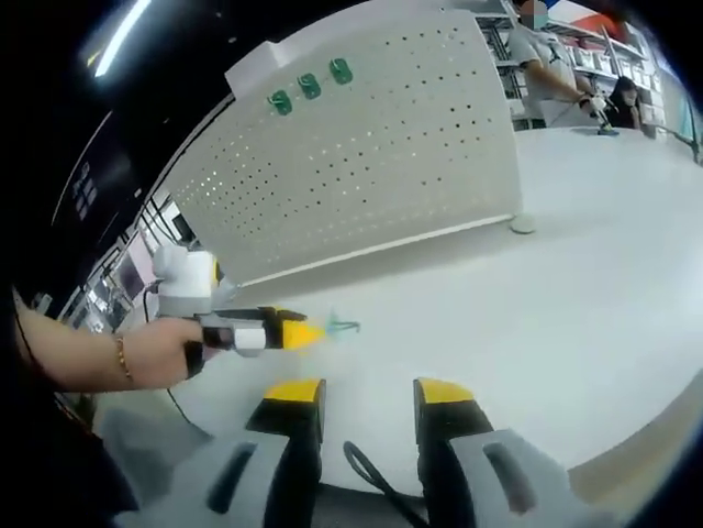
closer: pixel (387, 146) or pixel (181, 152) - Pixel (387, 146)
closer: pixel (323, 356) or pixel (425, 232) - Pixel (323, 356)
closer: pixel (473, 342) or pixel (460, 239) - Pixel (473, 342)
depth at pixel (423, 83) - 24 centimetres
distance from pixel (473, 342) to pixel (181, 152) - 538 centimetres
